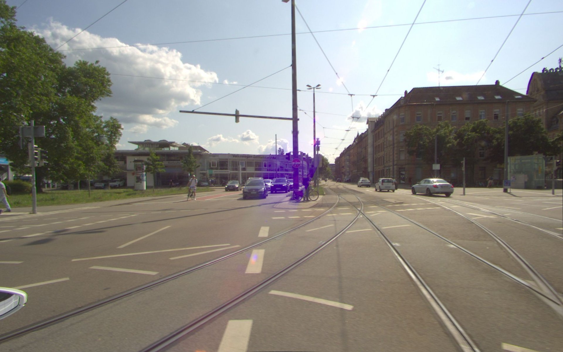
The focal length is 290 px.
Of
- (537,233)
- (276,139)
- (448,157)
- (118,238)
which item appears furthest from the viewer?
(276,139)

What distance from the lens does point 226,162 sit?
70617mm

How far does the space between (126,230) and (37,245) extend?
7.02ft

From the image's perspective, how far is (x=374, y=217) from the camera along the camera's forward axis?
36.2 feet

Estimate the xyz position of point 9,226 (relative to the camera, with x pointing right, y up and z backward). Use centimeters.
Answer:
(-939, -147, -993)

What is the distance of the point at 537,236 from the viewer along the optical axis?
7.40 m

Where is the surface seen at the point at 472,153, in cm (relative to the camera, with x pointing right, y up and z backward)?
(3344, 474, -5039)

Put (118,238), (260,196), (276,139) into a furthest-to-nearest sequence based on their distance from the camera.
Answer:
(276,139)
(260,196)
(118,238)

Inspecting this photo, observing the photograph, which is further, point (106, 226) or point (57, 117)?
point (57, 117)

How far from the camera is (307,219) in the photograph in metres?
10.8

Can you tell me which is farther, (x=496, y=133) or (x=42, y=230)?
(x=496, y=133)

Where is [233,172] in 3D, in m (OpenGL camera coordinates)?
(-11.50, 1.99, -68.89)

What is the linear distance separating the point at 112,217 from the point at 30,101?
23674 millimetres

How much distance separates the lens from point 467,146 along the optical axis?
166 feet

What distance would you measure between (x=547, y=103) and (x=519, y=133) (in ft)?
110

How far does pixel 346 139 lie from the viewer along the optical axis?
105 ft

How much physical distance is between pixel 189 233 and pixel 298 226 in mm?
3365

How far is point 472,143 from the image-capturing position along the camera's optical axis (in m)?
49.0

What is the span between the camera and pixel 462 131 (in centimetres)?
4787

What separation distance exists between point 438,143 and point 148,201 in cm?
4448

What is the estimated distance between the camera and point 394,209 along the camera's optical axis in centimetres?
1410

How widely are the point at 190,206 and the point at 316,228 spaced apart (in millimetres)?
9775

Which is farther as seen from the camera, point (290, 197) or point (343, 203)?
point (290, 197)
